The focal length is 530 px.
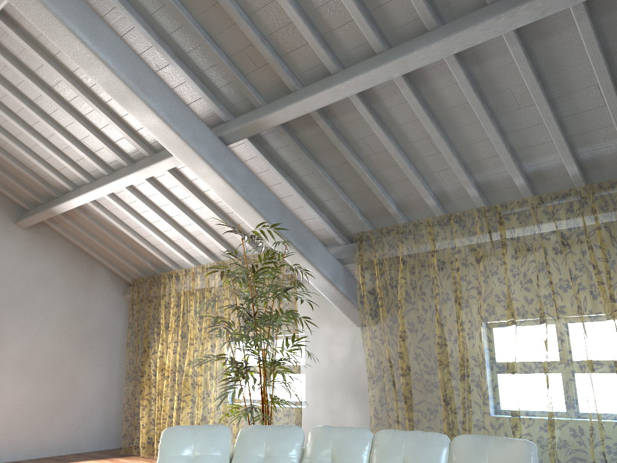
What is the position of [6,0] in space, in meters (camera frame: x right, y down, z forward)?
(-2.21, -1.70, 3.92)

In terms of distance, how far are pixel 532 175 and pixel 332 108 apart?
1.82m

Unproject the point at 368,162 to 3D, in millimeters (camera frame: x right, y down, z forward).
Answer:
(566, -651, 5044)

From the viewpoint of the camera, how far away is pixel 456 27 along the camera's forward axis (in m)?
3.53

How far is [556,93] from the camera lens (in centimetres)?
391

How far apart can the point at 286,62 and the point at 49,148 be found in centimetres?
346

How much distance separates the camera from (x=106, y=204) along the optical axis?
7068 mm

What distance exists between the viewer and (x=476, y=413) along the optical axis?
1019 centimetres

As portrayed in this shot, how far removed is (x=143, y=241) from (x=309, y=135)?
362 centimetres

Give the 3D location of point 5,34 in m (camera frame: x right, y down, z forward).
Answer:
(-2.86, -1.86, 5.04)

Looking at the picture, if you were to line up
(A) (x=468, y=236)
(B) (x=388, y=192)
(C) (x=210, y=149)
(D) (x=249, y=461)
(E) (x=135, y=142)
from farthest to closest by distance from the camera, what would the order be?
(A) (x=468, y=236)
(E) (x=135, y=142)
(B) (x=388, y=192)
(C) (x=210, y=149)
(D) (x=249, y=461)

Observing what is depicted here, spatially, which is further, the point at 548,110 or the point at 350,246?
the point at 350,246

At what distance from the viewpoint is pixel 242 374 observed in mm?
4516

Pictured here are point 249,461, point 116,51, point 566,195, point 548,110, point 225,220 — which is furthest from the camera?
point 566,195

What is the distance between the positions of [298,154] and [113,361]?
5354 mm

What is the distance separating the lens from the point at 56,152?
6341mm

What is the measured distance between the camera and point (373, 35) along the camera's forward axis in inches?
153

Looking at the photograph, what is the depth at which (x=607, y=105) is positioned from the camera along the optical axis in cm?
381

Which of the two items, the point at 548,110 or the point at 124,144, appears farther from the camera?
the point at 124,144

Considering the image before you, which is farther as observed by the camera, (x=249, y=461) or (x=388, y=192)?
(x=388, y=192)

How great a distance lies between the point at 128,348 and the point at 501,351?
13.0m

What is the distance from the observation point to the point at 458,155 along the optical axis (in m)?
4.66

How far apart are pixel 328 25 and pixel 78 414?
6.85 m
